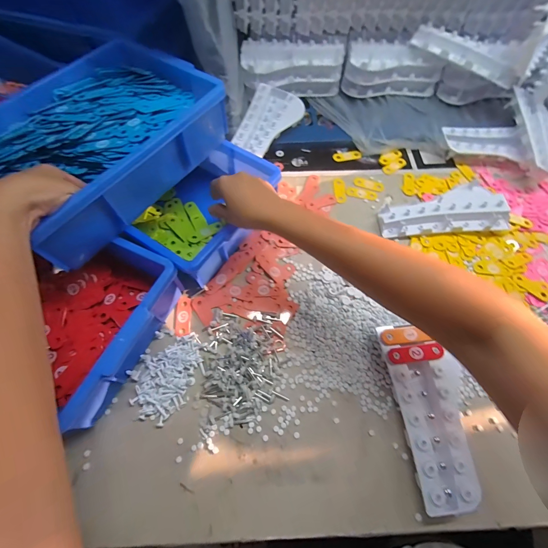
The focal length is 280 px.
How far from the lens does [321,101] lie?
0.691m

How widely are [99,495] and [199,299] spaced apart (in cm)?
28.8

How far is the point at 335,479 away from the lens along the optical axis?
1.196 feet

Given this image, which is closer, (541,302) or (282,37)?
(541,302)

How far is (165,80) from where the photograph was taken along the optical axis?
0.471 meters

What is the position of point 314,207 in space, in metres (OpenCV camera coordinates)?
(0.082, -0.134, 0.560)

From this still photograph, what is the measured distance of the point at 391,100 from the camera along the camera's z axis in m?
0.698

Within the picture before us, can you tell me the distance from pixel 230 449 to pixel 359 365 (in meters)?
0.222

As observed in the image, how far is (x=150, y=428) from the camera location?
39.0 cm

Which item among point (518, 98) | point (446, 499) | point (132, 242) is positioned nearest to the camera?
point (446, 499)

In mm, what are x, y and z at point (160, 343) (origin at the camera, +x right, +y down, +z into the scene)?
(-182, 110, 445)

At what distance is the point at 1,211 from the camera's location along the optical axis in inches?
10.11

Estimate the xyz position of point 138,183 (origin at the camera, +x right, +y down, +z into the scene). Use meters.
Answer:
(-0.193, -0.129, 0.396)

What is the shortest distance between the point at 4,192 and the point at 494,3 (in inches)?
38.88

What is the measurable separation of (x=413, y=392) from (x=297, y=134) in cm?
57.2

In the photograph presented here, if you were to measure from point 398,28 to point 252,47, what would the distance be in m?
0.349

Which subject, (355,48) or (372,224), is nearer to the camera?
(372,224)

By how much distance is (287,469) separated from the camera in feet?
1.213

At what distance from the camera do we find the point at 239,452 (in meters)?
0.379

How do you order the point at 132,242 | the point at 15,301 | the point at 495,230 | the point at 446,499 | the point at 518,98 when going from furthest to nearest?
1. the point at 518,98
2. the point at 495,230
3. the point at 132,242
4. the point at 446,499
5. the point at 15,301

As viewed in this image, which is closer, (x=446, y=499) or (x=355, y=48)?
(x=446, y=499)

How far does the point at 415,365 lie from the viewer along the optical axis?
0.406 metres

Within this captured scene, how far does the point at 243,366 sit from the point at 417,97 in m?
0.765
